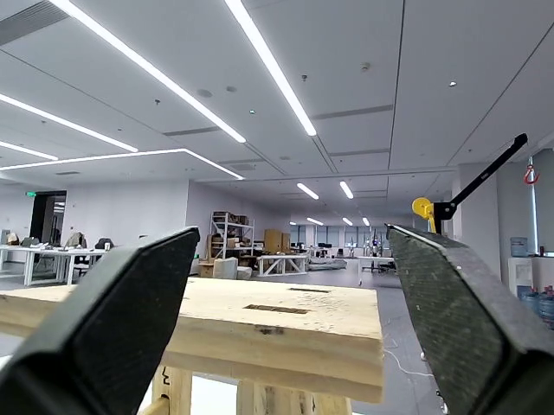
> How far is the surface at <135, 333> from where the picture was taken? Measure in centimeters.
6.5 cm.
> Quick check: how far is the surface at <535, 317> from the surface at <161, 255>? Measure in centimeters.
8.8 cm.
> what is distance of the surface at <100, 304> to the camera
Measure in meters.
0.057 m.
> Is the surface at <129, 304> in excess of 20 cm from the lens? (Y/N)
N.
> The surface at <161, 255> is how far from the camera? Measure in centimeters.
7.5 cm.
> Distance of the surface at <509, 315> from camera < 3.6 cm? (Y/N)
N.
